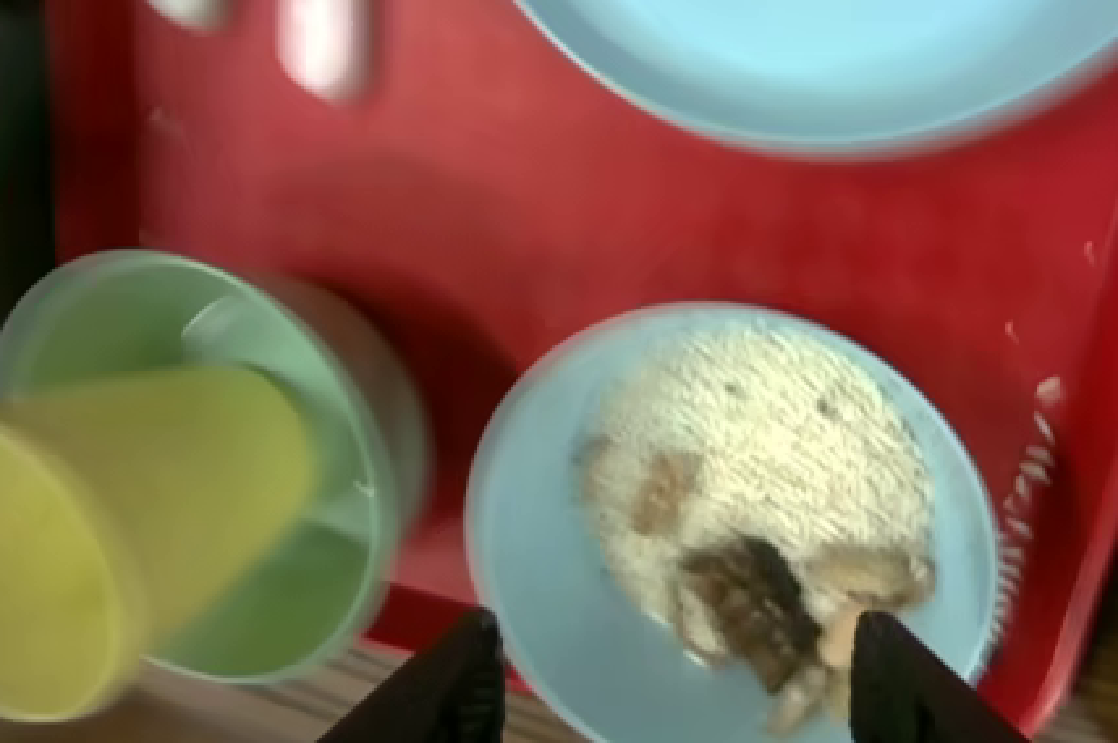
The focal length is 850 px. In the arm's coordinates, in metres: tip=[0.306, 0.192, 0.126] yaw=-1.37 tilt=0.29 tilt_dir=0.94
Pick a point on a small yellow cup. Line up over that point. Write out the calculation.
Small yellow cup: at (103, 511)
Where the gripper would land: (776, 370)
Offset right in the picture ≈ -0.135 m
Offset up in the picture ≈ -0.020 m
Picture right, in the arm's axes = (cos(yaw), sin(yaw)) = (cos(-1.37), sin(-1.37)) = (0.199, -0.980)
Picture up, in the arm's axes = (-sin(yaw), cos(yaw)) = (0.980, 0.199)
Move = offset right × picture right + offset up × picture up = -0.135 × (0.199, -0.980) + (-0.020) × (0.980, 0.199) = (-0.046, 0.128) m
Target = tip + move = (0.306, 0.192) + (-0.046, 0.128) = (0.260, 0.320) m
Length of the move = √((-0.046)² + 0.128²) = 0.136 m
Lined up before the move (within 0.02 m)? 0.136 ≥ 0.02, so no
